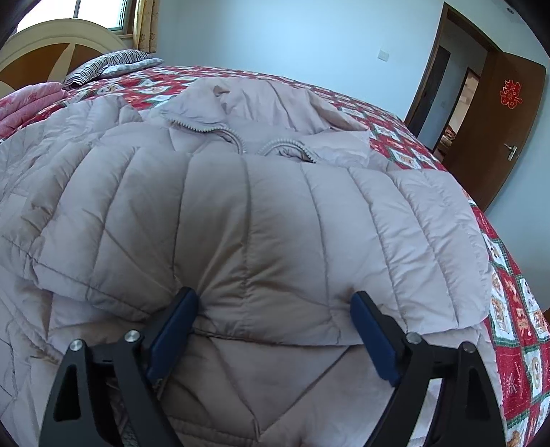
Between point 348,315 and point 223,374, the one closer to the camera is point 223,374.
From the lens, point 444,186 is about 0.180m away.
Of the pair point 359,251 and point 181,57, the one farther out is point 181,57.
Straight-line distance, point 223,374 to point 444,186: 0.251m.
Point 287,219 is at a depth of 0.140m.
Measured from the camera, point 103,180 is 0.109m away.
